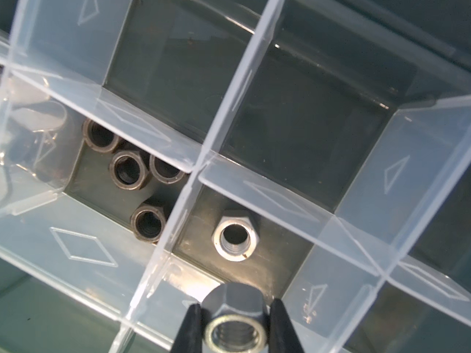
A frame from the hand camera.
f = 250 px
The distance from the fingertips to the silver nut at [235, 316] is 0.017 meters.
